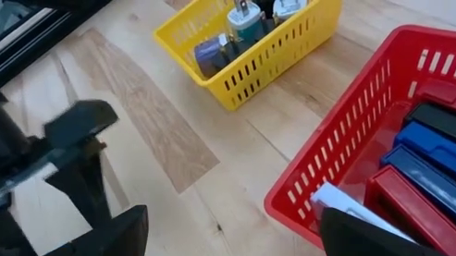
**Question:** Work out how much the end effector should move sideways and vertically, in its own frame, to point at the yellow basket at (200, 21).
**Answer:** 1.8 cm left, then 8.9 cm up.

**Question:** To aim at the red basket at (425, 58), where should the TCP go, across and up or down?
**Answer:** 13.1 cm right, then 5.4 cm up.

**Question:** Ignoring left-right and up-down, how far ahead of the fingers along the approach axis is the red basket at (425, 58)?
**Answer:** 10.9 cm.

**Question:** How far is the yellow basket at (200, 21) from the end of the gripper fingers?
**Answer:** 26.6 cm.

